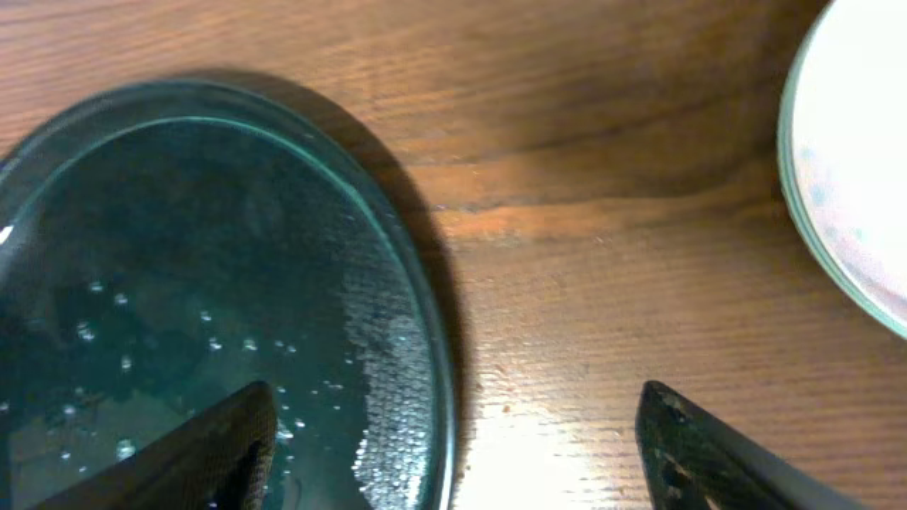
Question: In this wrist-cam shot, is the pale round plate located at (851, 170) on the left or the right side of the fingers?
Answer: Right.

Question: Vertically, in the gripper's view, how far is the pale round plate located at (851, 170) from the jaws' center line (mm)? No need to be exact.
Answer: Up by 25 mm.

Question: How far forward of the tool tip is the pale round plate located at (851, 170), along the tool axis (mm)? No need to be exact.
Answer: Approx. 112 mm.

